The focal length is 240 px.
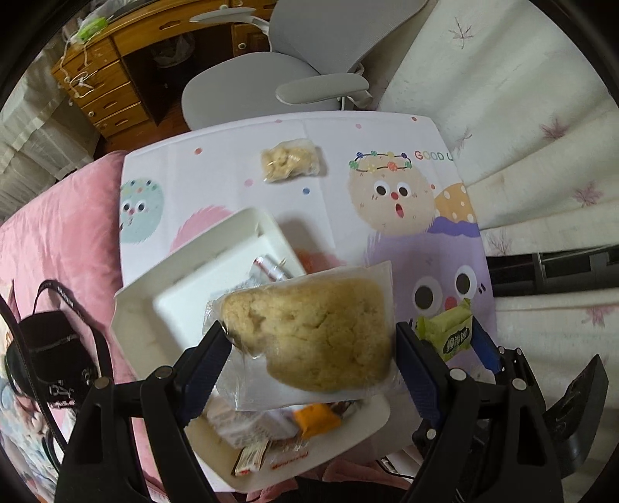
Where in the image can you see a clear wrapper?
[310,329]

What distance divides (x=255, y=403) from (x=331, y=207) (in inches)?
11.79

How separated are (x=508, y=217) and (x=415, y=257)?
0.212m

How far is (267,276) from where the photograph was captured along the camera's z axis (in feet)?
0.980

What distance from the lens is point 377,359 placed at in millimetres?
97

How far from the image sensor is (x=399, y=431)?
12.69 inches

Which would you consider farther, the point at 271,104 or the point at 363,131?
the point at 271,104

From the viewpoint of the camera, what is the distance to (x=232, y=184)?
0.338 m

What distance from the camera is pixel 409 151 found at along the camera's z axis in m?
0.398

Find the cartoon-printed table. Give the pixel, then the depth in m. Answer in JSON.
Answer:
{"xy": [348, 162], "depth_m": 0.372}

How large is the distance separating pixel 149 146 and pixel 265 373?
0.439m

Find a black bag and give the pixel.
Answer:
[58,348]

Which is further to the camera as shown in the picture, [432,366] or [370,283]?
[370,283]

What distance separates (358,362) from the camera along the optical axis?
98 mm

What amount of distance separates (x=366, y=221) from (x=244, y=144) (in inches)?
9.31

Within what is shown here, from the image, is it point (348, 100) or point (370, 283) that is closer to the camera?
point (370, 283)

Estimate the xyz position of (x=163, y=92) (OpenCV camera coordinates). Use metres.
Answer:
(-0.872, -1.022, 0.953)

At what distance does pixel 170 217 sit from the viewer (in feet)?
1.041

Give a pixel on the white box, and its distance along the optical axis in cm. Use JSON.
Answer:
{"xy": [135, 329], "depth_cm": 25.4}

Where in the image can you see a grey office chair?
(310, 77)

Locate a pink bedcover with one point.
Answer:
(58, 239)

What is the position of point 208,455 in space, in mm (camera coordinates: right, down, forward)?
(-131, 253, 216)

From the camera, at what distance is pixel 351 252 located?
35.0 centimetres
